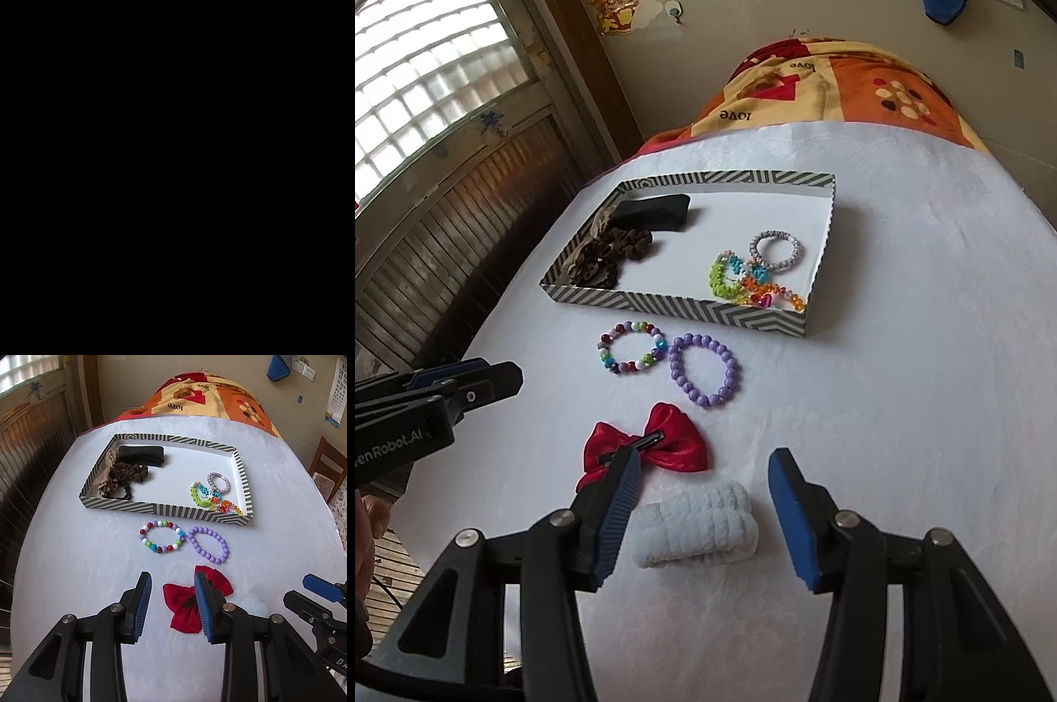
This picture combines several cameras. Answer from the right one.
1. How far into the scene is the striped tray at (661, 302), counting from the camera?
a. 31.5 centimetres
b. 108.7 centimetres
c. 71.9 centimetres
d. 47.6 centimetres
a. 31.5 centimetres
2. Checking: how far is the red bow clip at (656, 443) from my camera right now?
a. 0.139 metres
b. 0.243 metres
b. 0.243 metres
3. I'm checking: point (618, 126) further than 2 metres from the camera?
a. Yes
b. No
b. No
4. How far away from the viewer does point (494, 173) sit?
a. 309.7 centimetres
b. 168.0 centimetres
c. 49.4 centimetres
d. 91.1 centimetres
c. 49.4 centimetres
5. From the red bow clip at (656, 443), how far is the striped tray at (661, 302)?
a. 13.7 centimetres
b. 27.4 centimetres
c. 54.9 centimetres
a. 13.7 centimetres
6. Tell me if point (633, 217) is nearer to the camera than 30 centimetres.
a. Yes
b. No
b. No
